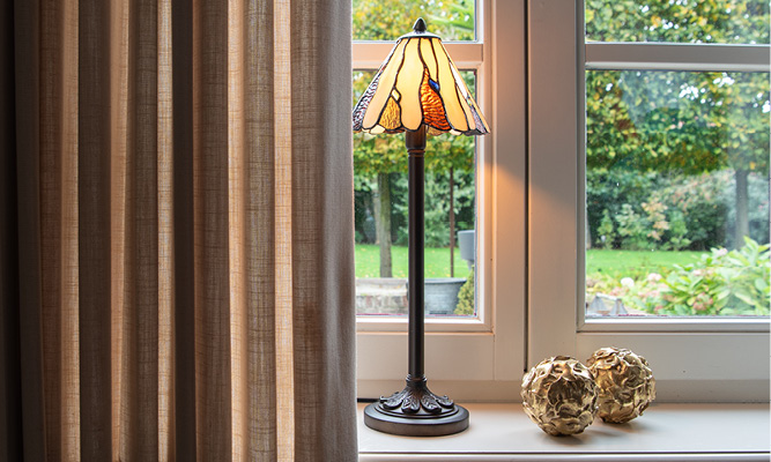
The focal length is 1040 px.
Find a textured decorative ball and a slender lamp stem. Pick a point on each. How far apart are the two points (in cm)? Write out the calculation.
Textured decorative ball: at (560, 395), depth ≈ 143.5 cm
Slender lamp stem: at (416, 252), depth ≈ 149.3 cm
Gap in the image plane ≈ 27.9 cm
Depth gap = 149.3 - 143.5 = 5.8 cm
Straight-line distance = sqrt(gap in the image plane^2 + depth gap^2) = sqrt(27.9^2 + 5.8^2) = 28.5 cm
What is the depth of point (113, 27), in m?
1.47
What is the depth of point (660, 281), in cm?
168.4
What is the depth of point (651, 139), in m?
1.67
